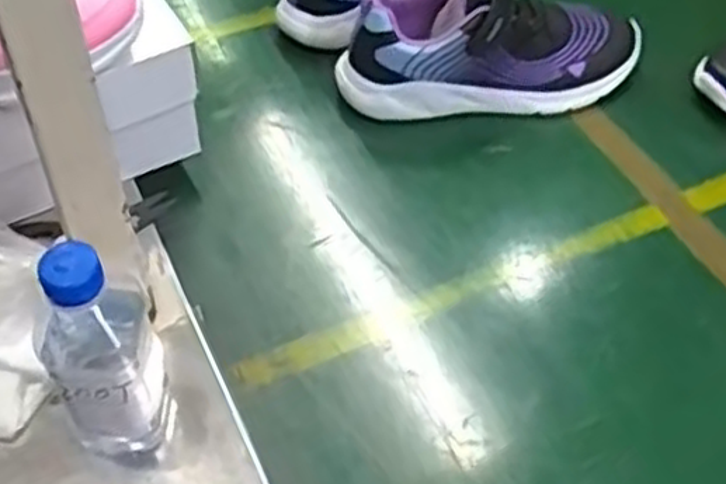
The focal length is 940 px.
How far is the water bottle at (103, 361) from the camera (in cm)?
54.2
